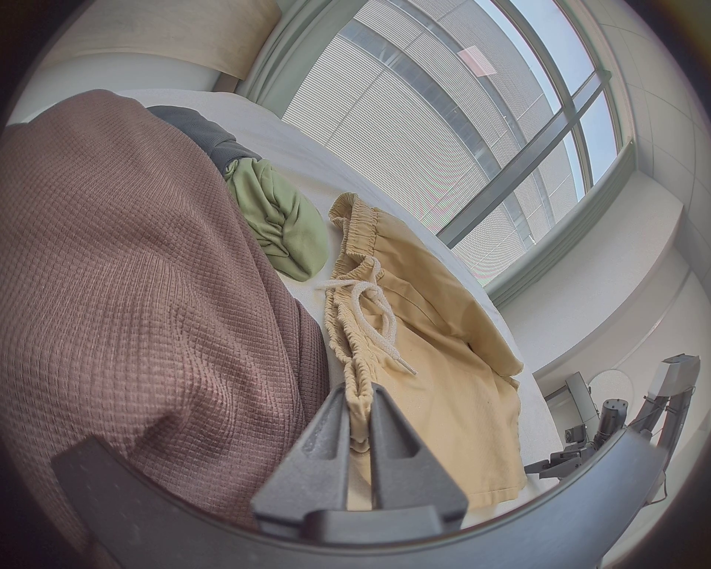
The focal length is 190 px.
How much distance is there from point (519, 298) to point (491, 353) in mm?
2030

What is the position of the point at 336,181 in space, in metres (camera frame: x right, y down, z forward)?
(-0.044, -0.246, 0.423)

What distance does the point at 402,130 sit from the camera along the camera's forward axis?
2.965ft

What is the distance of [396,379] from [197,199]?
0.577ft

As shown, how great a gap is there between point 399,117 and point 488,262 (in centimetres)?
139.8

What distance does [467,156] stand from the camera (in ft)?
3.064

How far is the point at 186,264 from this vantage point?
68 millimetres

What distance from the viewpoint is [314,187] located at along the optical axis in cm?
30.6

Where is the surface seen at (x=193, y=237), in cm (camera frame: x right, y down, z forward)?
(-7.8, -2.3, 7.4)

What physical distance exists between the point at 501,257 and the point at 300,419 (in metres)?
2.052

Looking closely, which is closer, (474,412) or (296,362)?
(296,362)

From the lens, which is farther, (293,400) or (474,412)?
(474,412)

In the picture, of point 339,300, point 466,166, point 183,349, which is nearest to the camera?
point 183,349

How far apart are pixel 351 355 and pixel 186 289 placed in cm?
8.7

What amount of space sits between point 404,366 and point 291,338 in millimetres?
90

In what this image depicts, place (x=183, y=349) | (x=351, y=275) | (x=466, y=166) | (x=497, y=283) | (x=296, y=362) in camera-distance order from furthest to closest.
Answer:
1. (x=497, y=283)
2. (x=466, y=166)
3. (x=351, y=275)
4. (x=296, y=362)
5. (x=183, y=349)

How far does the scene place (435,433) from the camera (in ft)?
0.408

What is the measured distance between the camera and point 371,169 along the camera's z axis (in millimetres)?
1040

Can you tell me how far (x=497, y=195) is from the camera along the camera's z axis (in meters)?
1.084

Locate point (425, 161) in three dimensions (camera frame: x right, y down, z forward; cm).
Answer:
(44.1, -77.8, 103.8)

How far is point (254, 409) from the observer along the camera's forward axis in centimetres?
6.6

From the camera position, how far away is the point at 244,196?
0.130 meters
